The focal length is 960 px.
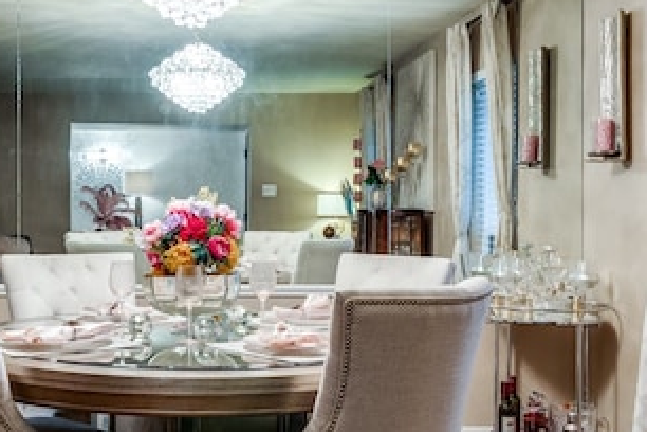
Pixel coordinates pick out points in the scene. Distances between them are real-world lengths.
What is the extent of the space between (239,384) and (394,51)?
9.19ft

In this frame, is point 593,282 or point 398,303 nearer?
point 398,303

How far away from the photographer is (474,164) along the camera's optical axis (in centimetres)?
496

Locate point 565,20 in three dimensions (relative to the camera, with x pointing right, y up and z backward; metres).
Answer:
(1.13, 0.92, -4.70)

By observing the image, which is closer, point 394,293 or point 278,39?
point 394,293

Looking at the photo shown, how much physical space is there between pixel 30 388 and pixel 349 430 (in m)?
0.82

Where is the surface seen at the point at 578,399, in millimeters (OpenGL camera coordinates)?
(1063, -772, -4200)

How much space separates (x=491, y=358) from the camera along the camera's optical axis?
15.6 feet

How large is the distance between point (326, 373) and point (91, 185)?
8.91 feet

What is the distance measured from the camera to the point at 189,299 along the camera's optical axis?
267 cm

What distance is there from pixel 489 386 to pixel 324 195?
3.99 ft

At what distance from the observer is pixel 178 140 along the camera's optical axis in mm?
4687

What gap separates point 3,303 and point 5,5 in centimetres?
145

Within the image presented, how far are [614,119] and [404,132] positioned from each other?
1.03 m

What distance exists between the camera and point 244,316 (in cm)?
324

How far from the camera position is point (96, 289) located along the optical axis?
12.7 ft

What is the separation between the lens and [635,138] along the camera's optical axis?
4119 millimetres

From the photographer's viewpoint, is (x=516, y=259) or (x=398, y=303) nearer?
(x=398, y=303)

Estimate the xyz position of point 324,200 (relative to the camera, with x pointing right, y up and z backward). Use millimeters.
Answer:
(0, 78, -4813)

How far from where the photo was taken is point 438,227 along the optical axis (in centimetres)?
484

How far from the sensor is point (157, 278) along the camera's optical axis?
2.67 meters
